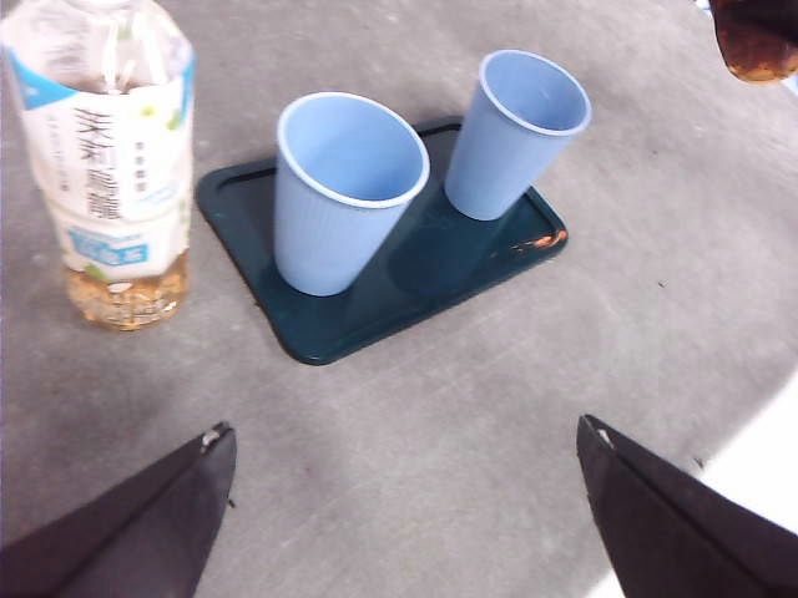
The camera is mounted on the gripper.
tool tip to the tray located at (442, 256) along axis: 31.4 cm.
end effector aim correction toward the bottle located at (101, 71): Left by 10.9 cm, up by 7.6 cm.
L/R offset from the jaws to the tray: Right by 2.5 cm.
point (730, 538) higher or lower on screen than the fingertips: Lower.
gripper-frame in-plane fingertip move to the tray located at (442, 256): Right by 2.5 cm, down by 4.9 cm.
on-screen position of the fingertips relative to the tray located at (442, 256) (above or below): Below.
